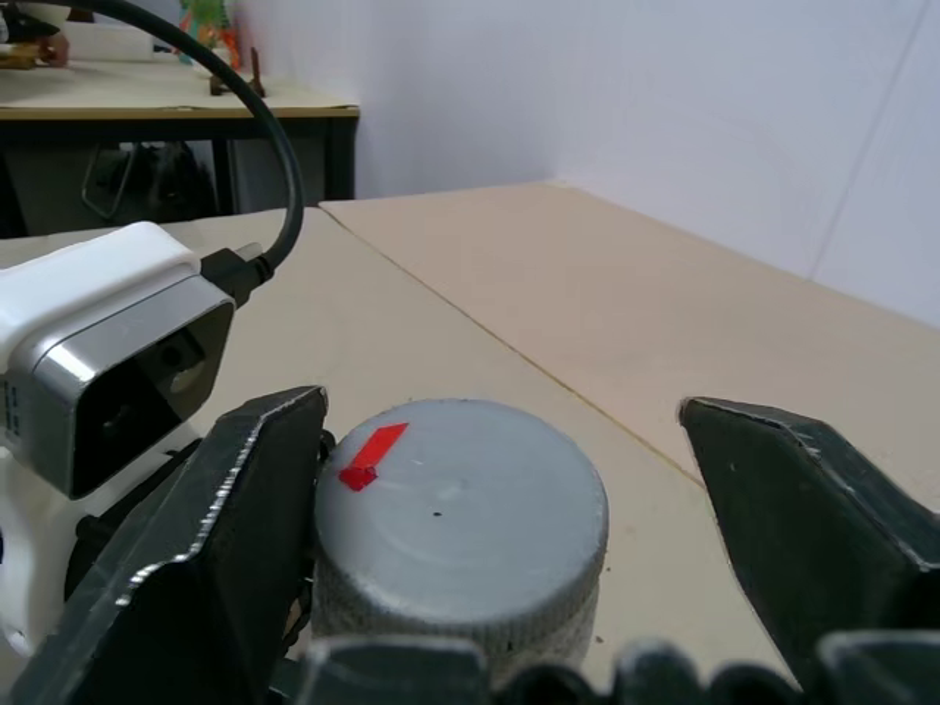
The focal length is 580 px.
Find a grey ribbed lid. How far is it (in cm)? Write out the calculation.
Location: (454, 514)
Edge pixels: (314, 512), (604, 560)
Apparent size = sqrt((604 - 314)^2 + (560 - 512)^2) = 294 px
Physical size: about 4.3 cm
Depth = focal length * physical size / apparent size = 580 * 4.3 / 294 = 8.5 cm
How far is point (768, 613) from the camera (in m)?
0.077
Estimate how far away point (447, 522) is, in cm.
8.4
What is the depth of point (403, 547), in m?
0.081
